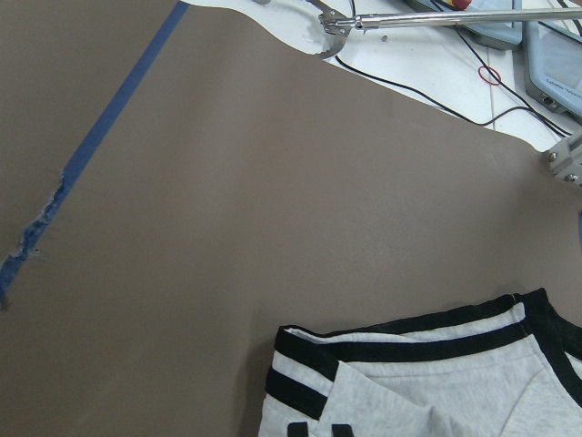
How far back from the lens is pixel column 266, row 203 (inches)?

approximately 11.4 inches

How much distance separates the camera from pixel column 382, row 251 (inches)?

approximately 11.8 inches

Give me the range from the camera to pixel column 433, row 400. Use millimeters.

approximately 256 millimeters

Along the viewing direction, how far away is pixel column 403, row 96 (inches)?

approximately 15.6 inches

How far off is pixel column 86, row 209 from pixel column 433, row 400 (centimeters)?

approximately 23.6 centimeters

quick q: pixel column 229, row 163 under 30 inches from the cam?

yes

